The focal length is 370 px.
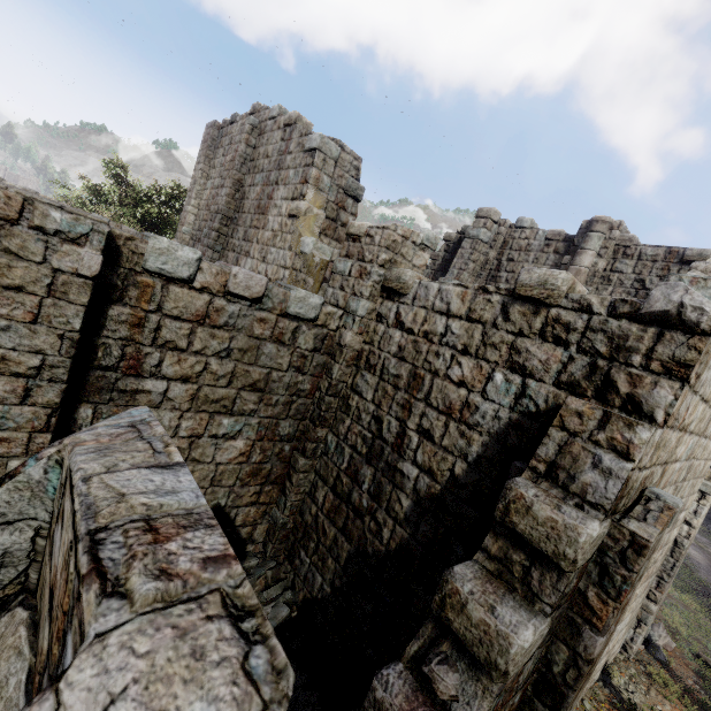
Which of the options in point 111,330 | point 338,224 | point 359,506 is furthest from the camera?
point 338,224

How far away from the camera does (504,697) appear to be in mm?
3221

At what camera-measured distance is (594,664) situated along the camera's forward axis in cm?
399

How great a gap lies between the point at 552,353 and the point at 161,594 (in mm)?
4809

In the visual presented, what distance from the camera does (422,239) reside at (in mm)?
7270

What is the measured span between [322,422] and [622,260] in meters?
11.9

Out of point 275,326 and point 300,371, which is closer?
point 275,326

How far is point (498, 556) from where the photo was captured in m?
3.68

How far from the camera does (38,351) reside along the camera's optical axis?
4200 mm

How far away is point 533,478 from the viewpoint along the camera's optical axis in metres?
3.80

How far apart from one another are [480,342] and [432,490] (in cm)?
229

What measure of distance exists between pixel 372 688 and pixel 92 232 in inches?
214

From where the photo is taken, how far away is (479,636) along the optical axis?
10.2 ft

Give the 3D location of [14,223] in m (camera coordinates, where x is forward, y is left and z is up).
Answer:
(3.76, 3.52, 1.36)

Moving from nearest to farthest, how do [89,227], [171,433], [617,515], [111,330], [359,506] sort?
[617,515] < [89,227] < [111,330] < [171,433] < [359,506]

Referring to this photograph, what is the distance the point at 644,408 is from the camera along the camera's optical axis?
12.5 feet

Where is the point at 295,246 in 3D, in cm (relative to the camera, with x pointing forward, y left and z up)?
(973, 160, 288)

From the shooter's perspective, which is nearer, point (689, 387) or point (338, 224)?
point (689, 387)

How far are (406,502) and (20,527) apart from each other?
5218 mm

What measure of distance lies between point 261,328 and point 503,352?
380 centimetres

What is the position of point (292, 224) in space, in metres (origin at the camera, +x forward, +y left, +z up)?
(10.23, 1.75, 3.64)

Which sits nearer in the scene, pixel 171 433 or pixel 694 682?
pixel 171 433

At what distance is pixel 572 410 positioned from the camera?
385 cm
